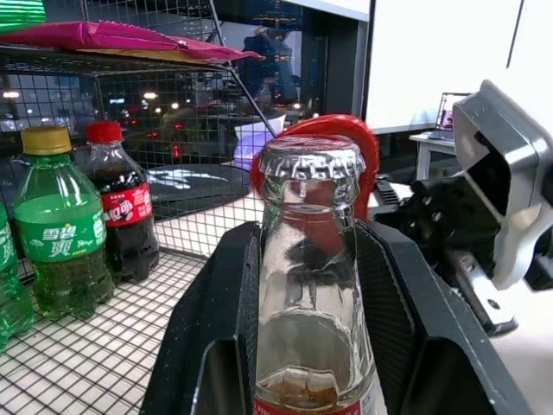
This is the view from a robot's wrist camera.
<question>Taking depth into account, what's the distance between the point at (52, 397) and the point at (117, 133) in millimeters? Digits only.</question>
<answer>217</answer>
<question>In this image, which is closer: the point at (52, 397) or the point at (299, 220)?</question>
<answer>point at (299, 220)</answer>
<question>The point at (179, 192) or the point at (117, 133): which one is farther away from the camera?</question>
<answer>point at (179, 192)</answer>
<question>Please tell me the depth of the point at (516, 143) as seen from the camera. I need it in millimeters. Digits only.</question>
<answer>125</answer>
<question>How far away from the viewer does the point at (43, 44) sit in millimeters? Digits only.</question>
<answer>164</answer>
